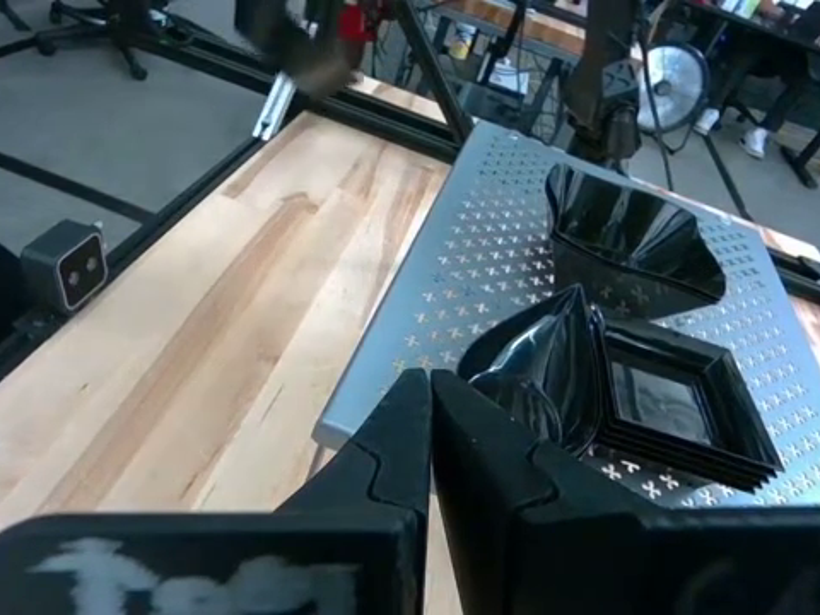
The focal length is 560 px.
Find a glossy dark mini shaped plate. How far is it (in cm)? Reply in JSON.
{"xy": [614, 383], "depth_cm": 21.3}
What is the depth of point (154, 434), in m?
0.34
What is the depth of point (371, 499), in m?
0.06
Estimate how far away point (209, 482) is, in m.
0.32
